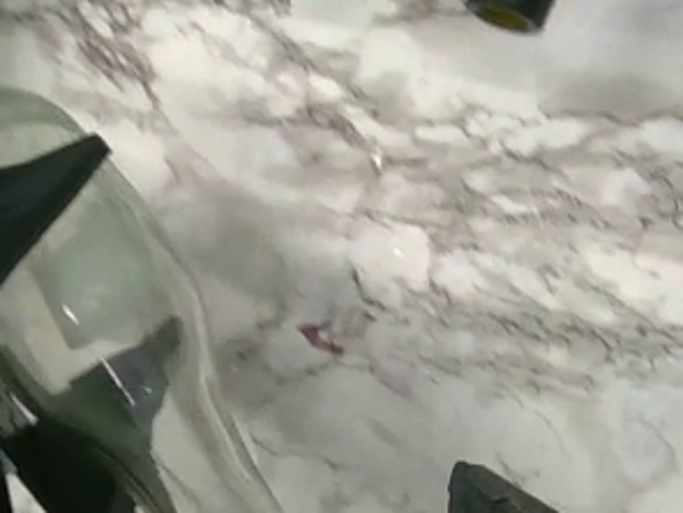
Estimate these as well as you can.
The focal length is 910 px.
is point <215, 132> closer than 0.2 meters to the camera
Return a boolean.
False
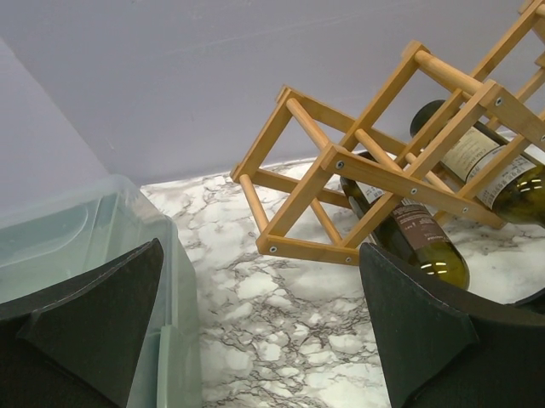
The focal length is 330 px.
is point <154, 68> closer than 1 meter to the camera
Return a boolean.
True
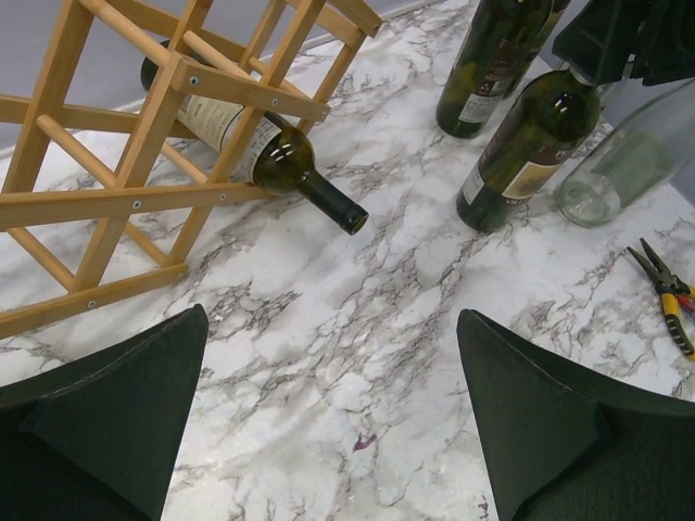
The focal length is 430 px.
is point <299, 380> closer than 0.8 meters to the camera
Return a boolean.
True
